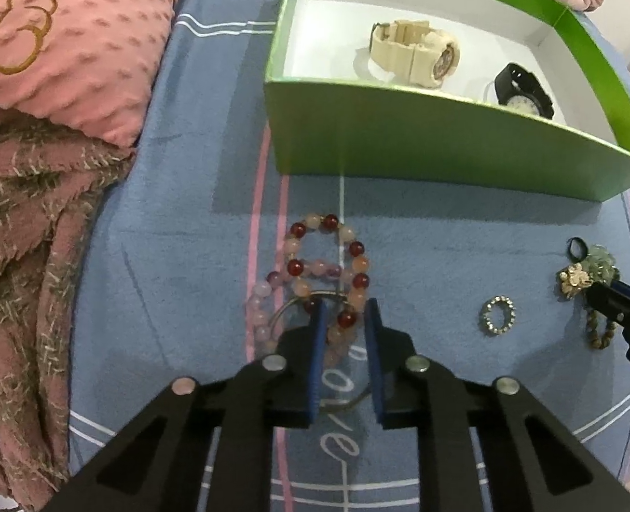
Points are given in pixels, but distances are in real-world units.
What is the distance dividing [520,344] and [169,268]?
0.675 ft

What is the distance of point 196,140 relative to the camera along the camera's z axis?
0.532 ft

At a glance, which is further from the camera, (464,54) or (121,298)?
(464,54)

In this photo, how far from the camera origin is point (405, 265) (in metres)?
0.15

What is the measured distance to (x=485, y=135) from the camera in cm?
10.9

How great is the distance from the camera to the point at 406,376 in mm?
76

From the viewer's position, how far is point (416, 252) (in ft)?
0.50

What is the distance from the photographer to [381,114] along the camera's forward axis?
0.10 meters

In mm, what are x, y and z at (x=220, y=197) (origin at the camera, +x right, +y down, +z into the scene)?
(-53, -31, 155)

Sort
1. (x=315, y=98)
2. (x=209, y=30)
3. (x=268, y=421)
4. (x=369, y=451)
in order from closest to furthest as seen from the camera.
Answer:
(x=268, y=421) < (x=315, y=98) < (x=369, y=451) < (x=209, y=30)

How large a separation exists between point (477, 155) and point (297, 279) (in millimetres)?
111

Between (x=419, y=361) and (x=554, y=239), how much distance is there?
0.16 m

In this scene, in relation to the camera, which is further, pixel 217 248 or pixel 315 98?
pixel 217 248

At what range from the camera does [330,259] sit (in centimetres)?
15.0

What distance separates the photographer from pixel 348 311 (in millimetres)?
142

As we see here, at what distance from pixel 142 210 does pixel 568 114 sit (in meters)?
0.36

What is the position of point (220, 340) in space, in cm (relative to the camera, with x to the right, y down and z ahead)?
(-4.8, 4.3, 14.0)

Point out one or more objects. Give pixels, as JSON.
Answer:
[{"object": "pink bead bracelet", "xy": [326, 272]}]
